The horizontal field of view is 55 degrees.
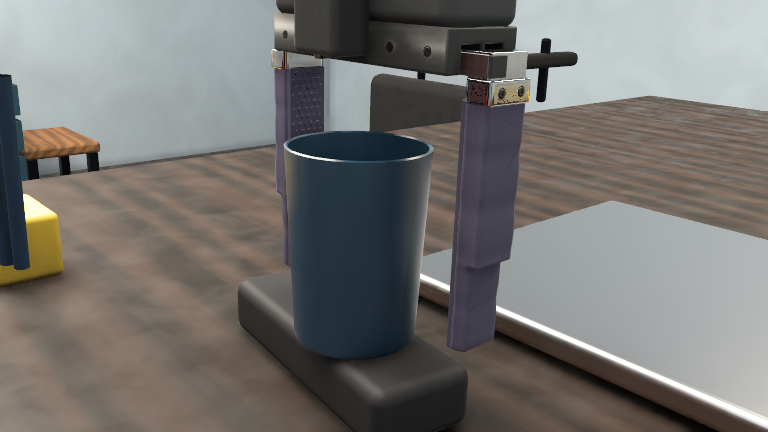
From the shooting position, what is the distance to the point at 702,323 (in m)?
0.459

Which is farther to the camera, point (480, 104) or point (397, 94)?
point (397, 94)

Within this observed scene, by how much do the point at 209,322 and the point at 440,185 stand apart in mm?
419

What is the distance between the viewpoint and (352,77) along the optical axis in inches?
182.81

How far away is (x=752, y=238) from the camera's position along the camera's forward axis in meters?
0.626

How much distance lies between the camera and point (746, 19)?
2.828 meters

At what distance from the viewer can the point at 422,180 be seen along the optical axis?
1.178 feet

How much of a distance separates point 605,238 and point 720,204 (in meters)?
0.275

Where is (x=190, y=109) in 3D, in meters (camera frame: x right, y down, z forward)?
(-1.110, -0.611, 4.203)

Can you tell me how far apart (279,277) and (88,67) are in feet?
12.080

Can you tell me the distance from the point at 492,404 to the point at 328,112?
14.973 feet

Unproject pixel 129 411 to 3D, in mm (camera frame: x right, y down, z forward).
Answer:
(-134, 103, 386)

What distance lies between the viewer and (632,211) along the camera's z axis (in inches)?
27.27

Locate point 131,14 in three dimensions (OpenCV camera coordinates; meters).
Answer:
(-1.325, -1.058, 3.846)

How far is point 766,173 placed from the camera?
965 mm

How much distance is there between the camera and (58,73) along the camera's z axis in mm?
3674

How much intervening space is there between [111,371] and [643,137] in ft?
3.208

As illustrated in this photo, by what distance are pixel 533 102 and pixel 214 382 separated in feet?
11.139

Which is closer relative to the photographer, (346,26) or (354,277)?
(346,26)

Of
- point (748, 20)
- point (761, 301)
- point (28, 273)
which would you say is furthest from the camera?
point (748, 20)

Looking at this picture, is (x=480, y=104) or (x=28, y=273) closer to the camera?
(x=480, y=104)

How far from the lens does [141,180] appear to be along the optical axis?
831 mm

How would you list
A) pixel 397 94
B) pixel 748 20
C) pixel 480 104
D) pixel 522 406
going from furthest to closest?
pixel 748 20
pixel 397 94
pixel 522 406
pixel 480 104
